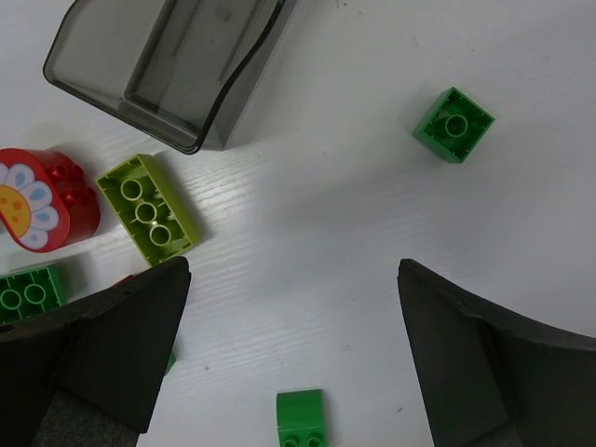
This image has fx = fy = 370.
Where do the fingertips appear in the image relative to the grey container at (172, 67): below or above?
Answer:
below
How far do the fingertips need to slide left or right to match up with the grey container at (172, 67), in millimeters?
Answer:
left 78 millimetres
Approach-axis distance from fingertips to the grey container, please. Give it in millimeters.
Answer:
136 millimetres
